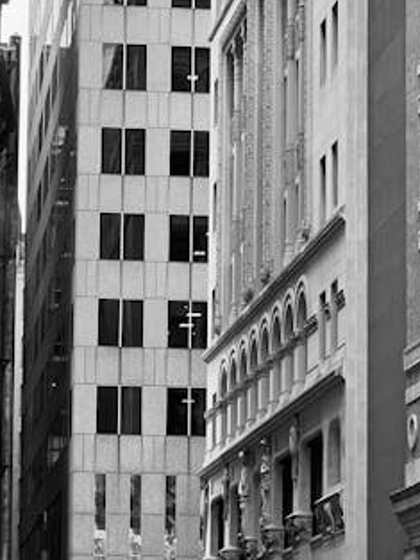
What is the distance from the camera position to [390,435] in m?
62.7

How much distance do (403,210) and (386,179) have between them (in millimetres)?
2755

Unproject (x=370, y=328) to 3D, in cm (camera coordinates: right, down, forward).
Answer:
(482, 144, 6596)

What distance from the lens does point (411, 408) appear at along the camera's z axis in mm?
59632

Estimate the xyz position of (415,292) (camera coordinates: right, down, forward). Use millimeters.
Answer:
(5580, 335, 59800)

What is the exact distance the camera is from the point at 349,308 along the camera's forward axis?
220 ft

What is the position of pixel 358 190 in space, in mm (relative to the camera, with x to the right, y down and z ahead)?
(4551, -2740, 67764)

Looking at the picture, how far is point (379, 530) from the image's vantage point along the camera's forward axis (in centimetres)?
6376

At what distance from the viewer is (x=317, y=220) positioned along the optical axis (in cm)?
7301

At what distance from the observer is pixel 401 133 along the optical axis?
6343cm

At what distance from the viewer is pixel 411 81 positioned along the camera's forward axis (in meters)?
61.6

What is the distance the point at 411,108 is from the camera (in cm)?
6136

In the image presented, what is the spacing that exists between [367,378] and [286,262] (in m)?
12.6

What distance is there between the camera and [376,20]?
67.7 meters

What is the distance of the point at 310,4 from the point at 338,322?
13.0 meters
